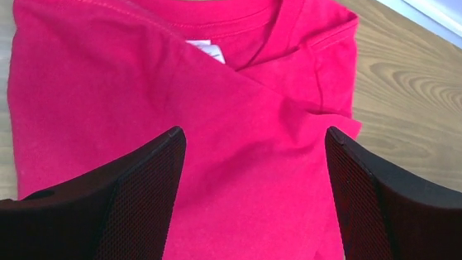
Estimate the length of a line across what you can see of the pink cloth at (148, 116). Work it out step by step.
Physical size ≈ 24.4 cm
Edge pixels: (12, 115), (352, 119)
Size in the image = sqrt((352 - 12)^2 + (119 - 115)^2) = 340 px
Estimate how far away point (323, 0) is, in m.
0.272
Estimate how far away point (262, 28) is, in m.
0.252
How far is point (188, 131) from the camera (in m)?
0.223
